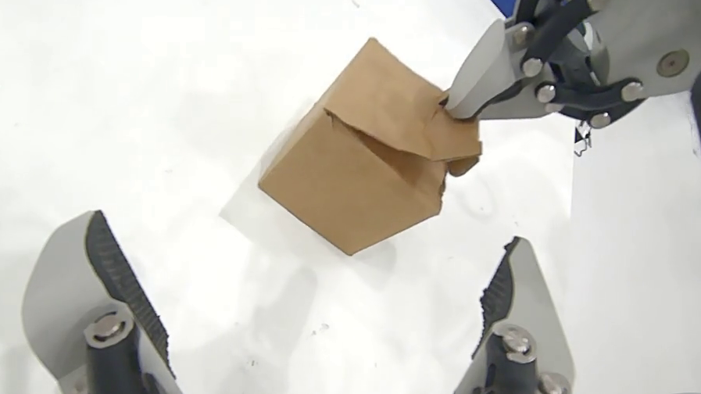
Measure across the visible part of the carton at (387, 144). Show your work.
Actual span ≈ 11.2 cm
Opposite edges: (313, 230), (437, 88)
Span in pixels = √((437 − 313)² + (230 − 88)²) = 189 px
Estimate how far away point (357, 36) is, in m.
0.354
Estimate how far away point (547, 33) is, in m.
0.150
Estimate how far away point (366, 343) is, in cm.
24.2
